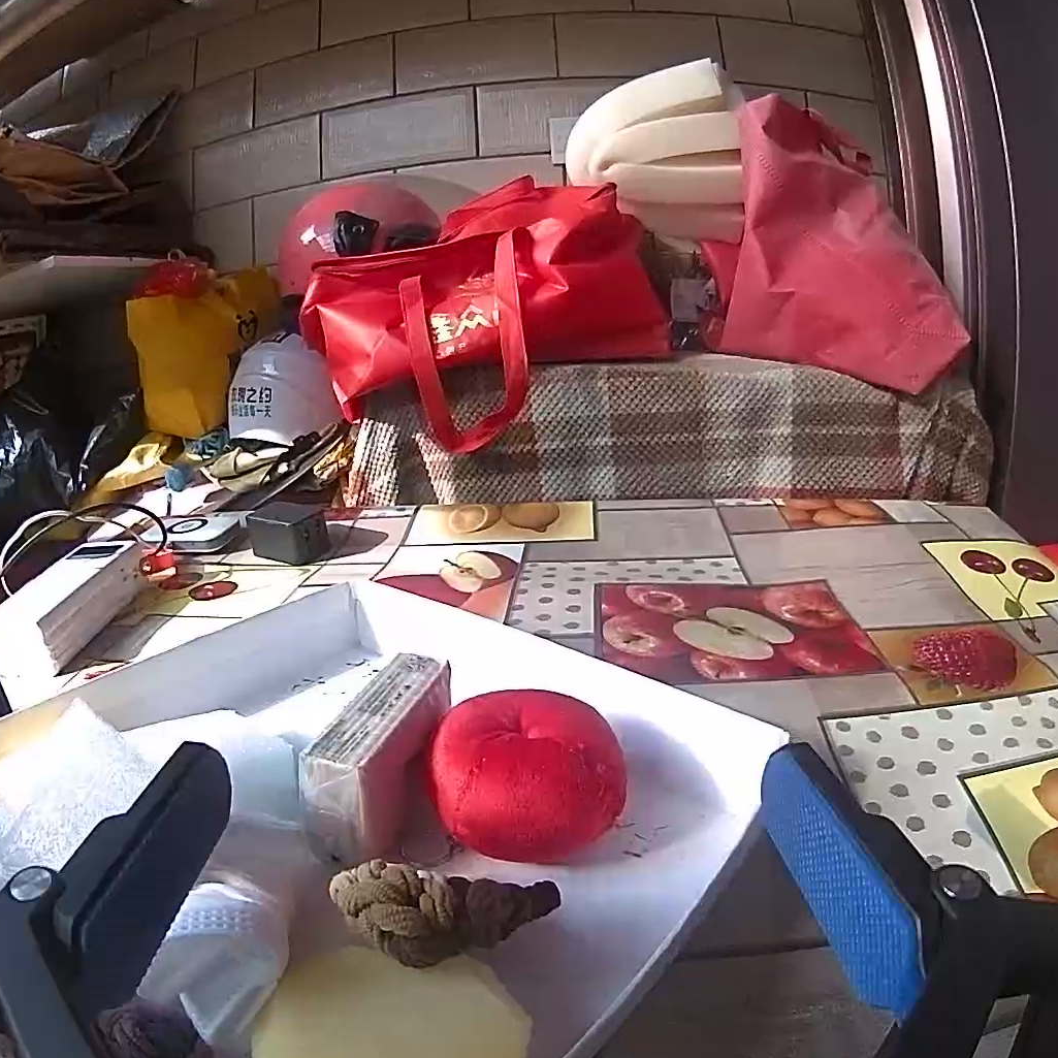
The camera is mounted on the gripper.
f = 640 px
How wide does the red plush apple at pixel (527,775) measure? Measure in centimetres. 6 centimetres
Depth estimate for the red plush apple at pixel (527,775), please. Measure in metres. 0.19 metres
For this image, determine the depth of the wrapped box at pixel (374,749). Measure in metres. 0.19 metres
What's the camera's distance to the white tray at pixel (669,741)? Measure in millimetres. 229 millimetres
